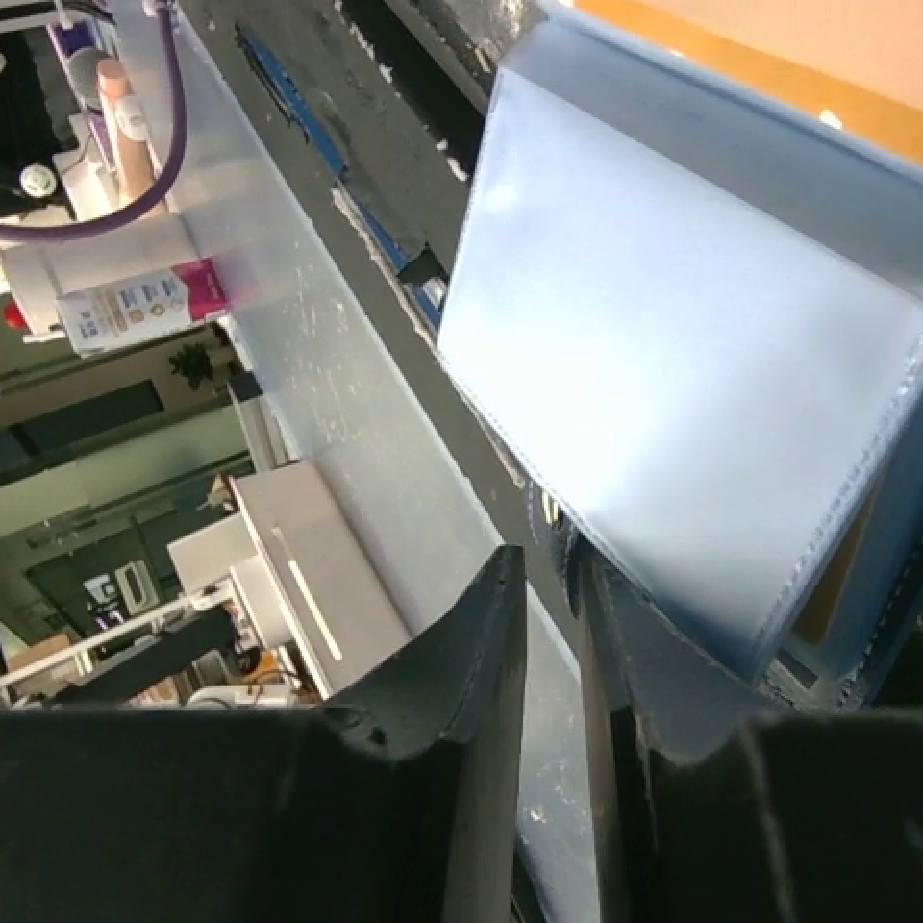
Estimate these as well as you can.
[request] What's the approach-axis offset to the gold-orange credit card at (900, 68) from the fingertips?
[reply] 6 mm
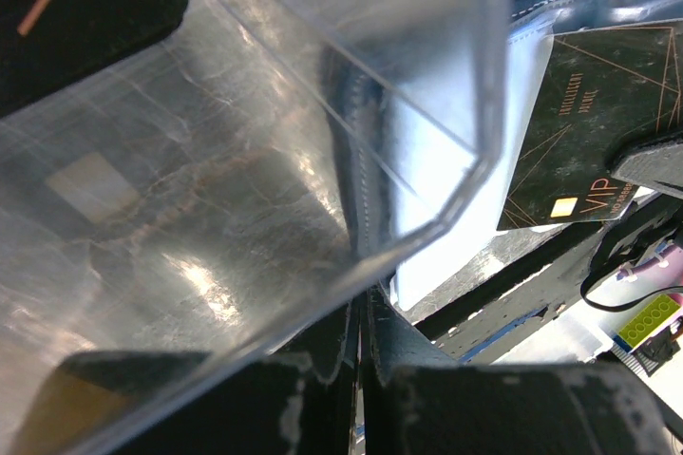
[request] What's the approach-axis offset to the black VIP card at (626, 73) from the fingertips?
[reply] 32 mm
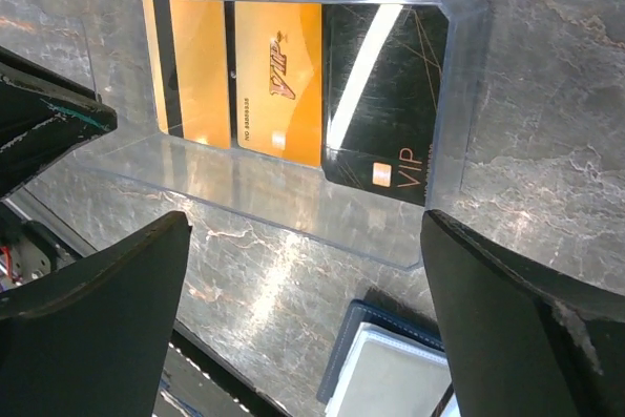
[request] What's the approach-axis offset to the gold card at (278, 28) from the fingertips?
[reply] 117 mm
